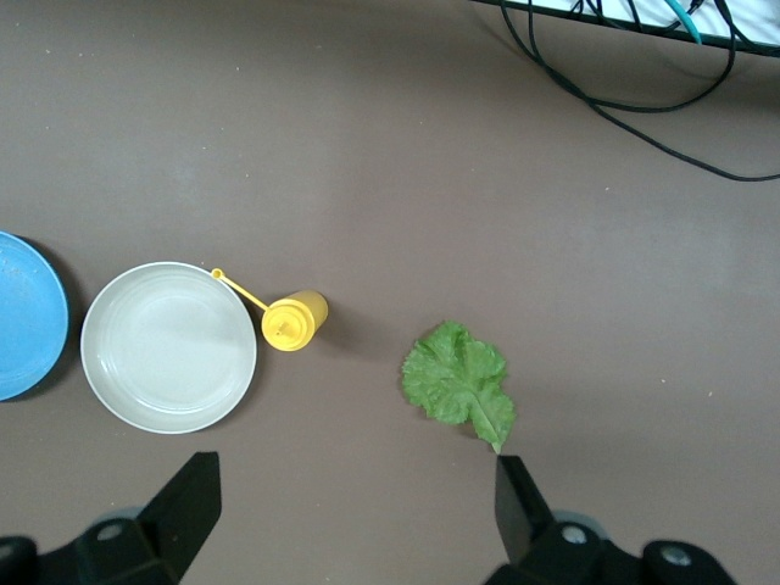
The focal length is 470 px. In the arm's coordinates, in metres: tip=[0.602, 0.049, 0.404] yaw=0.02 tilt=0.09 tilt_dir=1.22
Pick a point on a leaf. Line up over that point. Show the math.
Leaf: pixel (453, 371)
Spot straight below the gripper: (369, 334)
Gap right in the image ≈ 0.101 m
Gap up in the image ≈ -0.044 m
Image right, in the arm's axes = (cos(yaw), sin(yaw)) = (cos(0.02), sin(0.02)) = (1.000, 0.020)
Image up, in the arm's axes = (-sin(yaw), cos(yaw)) = (-0.020, 1.000)
Move = gap right * image right + gap up * image up = 0.101 * (1.000, 0.020) + (-0.044) * (-0.020, 1.000) = (0.102, -0.042) m
Goal = tip + move = (0.602, 0.049) + (0.102, -0.042) = (0.704, 0.007) m
Length of the move = sqrt(0.102^2 + (-0.042)^2) = 0.110 m
Lined up to begin with (within 0.02 m)? 0.110 >= 0.02, so no
